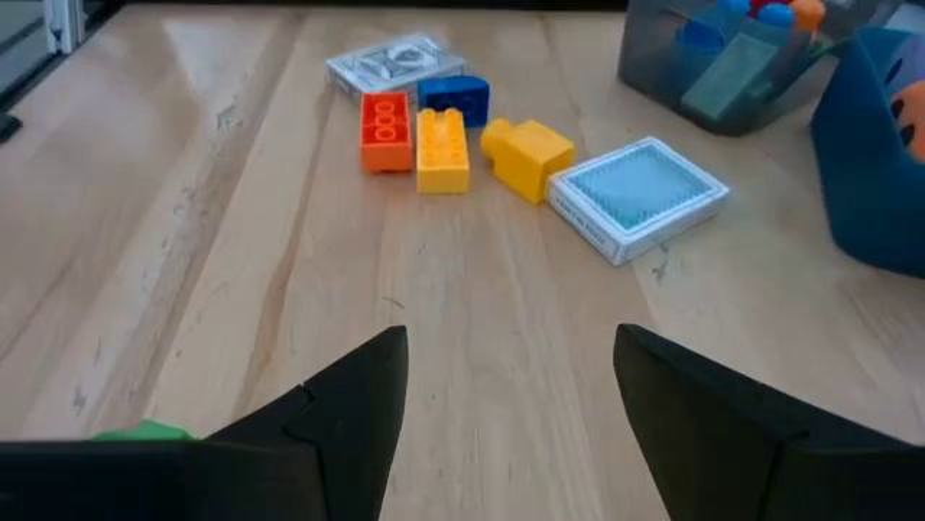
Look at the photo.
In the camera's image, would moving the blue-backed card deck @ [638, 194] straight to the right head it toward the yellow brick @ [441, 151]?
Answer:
No.
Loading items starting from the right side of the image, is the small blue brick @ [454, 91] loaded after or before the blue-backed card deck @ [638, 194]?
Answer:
After.
